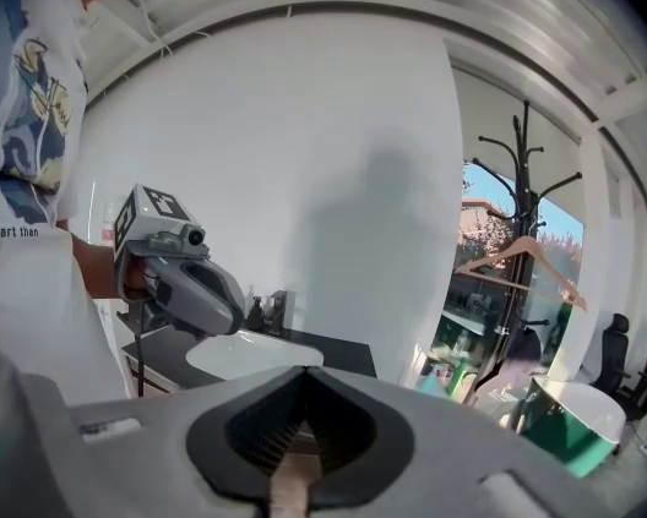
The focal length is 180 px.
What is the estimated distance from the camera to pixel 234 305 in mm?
149

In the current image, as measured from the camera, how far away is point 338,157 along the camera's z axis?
0.72 m

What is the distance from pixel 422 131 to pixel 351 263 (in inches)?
26.15

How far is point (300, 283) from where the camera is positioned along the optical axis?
0.77 meters

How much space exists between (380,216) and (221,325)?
710 mm

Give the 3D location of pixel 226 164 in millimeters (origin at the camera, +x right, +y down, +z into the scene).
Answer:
(-450, -455, 762)

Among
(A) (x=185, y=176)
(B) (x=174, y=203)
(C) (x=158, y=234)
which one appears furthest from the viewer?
(A) (x=185, y=176)

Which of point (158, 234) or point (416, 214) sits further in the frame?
point (416, 214)

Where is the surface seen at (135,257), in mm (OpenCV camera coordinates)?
(-180, -5, 128)

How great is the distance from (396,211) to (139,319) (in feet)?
2.64

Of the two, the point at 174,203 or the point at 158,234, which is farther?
the point at 174,203

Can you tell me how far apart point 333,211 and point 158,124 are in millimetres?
1267

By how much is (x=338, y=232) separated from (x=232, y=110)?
82.5cm

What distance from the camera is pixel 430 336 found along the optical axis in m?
0.74

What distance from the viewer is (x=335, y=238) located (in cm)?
74.6

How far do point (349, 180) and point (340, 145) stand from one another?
0.16 meters

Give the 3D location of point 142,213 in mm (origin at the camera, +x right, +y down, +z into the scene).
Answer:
(-162, -45, 123)

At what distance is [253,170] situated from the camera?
754 millimetres

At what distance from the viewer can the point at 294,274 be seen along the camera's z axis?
770 millimetres

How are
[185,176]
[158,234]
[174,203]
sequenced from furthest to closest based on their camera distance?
[185,176] → [174,203] → [158,234]

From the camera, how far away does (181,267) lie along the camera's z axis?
14.7 centimetres

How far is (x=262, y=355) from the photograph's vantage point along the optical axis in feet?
2.01

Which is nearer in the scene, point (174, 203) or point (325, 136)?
point (174, 203)
